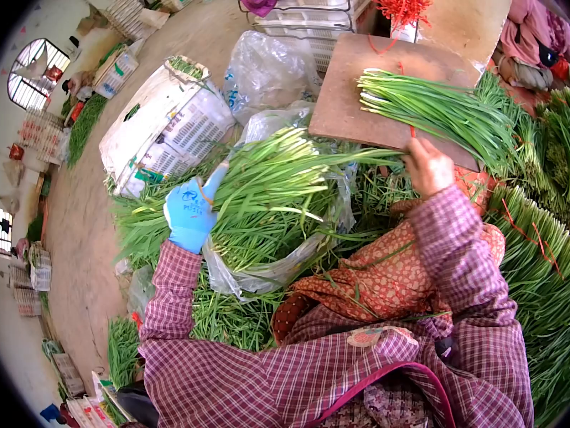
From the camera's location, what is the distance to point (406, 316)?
35.5 centimetres

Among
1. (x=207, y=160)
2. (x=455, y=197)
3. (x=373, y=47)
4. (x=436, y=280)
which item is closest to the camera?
(x=455, y=197)

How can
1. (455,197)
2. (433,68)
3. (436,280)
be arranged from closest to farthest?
(455,197) → (436,280) → (433,68)

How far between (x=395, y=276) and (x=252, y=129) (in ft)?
1.59

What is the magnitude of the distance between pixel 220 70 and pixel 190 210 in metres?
1.26

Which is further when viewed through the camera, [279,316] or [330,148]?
[330,148]

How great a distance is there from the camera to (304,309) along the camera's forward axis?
490mm

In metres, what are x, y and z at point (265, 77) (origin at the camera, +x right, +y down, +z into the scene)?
(-0.096, -0.596, 0.825)

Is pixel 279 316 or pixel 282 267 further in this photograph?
pixel 282 267

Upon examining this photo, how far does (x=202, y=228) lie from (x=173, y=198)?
0.07m

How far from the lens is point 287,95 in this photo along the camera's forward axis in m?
0.92

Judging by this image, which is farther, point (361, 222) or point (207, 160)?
point (207, 160)

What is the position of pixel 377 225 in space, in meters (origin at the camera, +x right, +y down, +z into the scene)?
(0.273, 0.036, 0.611)

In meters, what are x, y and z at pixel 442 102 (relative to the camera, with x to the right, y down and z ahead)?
(0.344, -0.247, 0.343)

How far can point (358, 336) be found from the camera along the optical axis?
0.27 m

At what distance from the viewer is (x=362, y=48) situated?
46.9cm

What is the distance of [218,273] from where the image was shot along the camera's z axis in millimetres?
617

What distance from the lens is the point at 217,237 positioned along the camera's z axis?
0.62 meters

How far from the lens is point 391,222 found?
605mm

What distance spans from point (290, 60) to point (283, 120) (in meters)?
0.46

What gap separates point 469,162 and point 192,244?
0.57 meters

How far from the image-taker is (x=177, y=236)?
32.3 centimetres

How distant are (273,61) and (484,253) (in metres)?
0.93
